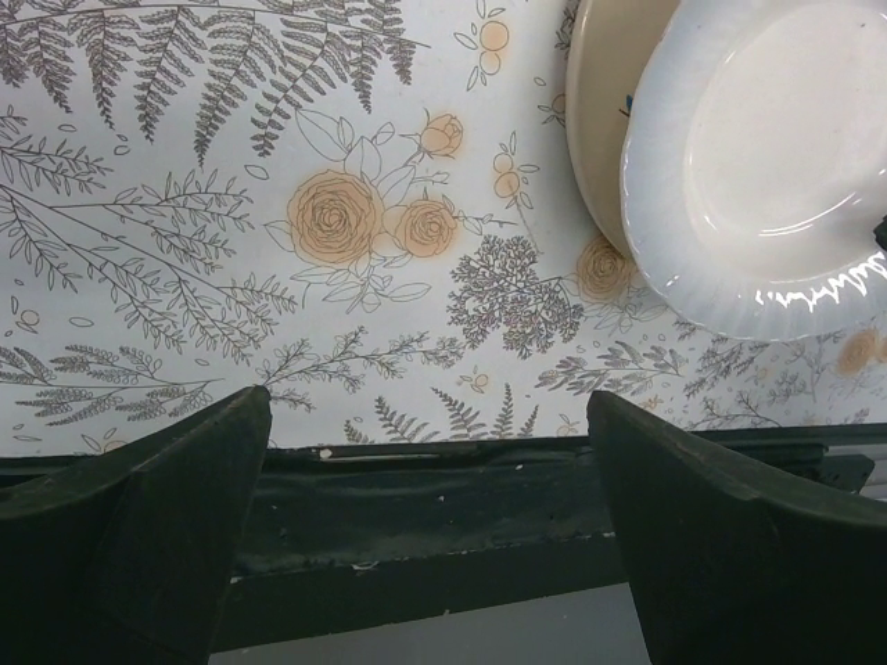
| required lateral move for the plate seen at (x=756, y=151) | Right |
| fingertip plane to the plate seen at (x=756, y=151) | 13.5 cm |
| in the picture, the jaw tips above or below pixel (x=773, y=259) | Below |
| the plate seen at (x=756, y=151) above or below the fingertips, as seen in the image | Above |
